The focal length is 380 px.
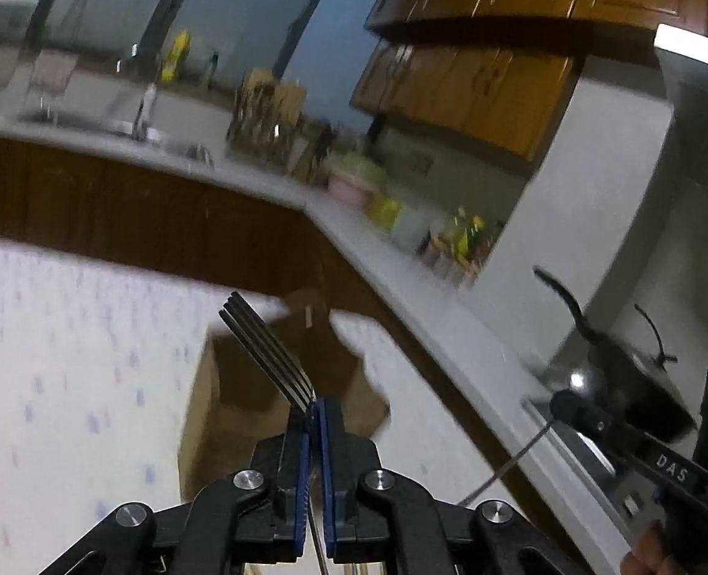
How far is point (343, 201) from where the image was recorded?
171.6 centimetres

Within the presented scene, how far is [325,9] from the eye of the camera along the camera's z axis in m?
1.60

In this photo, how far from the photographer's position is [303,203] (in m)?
1.35

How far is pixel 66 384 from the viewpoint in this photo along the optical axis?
0.29m

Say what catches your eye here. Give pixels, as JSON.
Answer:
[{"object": "black wok", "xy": [625, 375]}, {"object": "metal fork", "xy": [267, 350]}, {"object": "wooden utensil holder", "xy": [230, 399]}]

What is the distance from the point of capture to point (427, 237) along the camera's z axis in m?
1.29

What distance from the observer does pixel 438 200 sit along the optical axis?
62.09 inches

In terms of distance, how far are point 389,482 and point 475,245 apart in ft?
4.30

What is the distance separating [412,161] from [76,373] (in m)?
1.72

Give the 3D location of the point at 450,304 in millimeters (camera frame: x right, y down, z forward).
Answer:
(262, 44, 1008)

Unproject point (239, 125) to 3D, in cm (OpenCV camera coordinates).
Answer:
(-45.4, -67.8, 142.3)

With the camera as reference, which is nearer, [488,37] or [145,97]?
[488,37]

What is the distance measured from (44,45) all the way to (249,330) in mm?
2047

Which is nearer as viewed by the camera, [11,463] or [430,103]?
[11,463]

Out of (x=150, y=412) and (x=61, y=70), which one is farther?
(x=61, y=70)

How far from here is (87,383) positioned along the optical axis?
0.31m

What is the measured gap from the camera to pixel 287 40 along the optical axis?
1.62 meters

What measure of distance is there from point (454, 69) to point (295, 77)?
2.890ft
